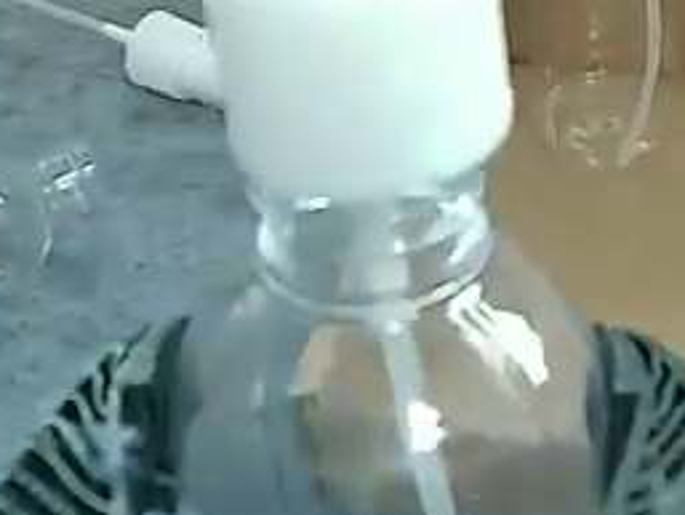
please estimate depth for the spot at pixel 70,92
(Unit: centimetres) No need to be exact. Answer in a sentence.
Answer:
Measured from the camera, the spot at pixel 70,92 is 36 centimeters away.
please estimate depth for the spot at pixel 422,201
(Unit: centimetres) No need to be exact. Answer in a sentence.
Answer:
Measured from the camera, the spot at pixel 422,201 is 9 centimeters away.
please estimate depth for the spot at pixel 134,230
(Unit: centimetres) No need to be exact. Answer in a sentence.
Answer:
Measured from the camera, the spot at pixel 134,230 is 32 centimeters away.
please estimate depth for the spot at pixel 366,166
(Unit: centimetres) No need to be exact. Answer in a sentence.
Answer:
Measured from the camera, the spot at pixel 366,166 is 9 centimeters away.
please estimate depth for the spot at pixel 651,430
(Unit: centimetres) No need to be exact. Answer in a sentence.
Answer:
Measured from the camera, the spot at pixel 651,430 is 10 centimeters away.
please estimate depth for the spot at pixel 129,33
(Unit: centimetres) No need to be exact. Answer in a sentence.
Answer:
Measured from the camera, the spot at pixel 129,33 is 38 centimeters away.
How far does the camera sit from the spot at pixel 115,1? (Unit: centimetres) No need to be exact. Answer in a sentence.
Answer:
The photo places the spot at pixel 115,1 at a depth of 39 centimeters.
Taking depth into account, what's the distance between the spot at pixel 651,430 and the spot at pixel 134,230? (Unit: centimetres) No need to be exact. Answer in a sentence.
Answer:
The spot at pixel 651,430 and the spot at pixel 134,230 sit about 23 centimeters from each other.
